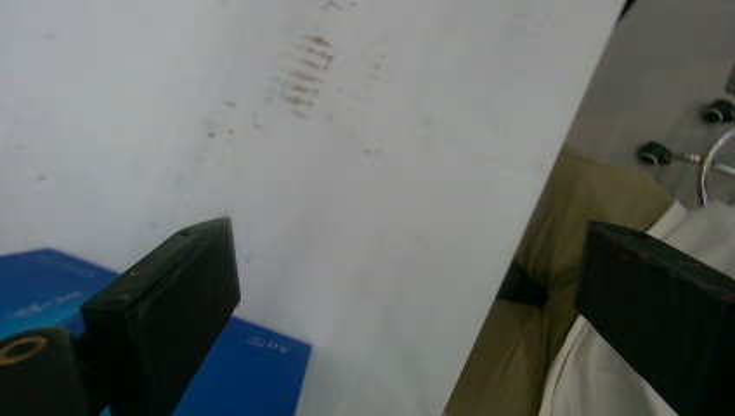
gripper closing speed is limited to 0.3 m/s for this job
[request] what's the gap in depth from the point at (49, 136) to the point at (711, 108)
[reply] 73.1 cm
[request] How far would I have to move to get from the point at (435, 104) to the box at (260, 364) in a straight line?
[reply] 26.3 cm
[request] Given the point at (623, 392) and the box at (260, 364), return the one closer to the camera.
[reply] The box at (260, 364)
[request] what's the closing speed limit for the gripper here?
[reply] it's limited to 0.3 m/s.
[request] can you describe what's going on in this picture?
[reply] a dark gripper is held over a white tabletop with some brown scuff marks on it, and a flat blue item with printing on it sits at the lower left. on the right, someone in olive-brown trousers is by the table, with chair casters on the floor behind them.
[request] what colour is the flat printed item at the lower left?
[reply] mostly blue
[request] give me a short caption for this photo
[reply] a gripper's view of a scuffed tabletop with a person beside it.
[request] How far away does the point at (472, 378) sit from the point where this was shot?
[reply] 46.7 cm
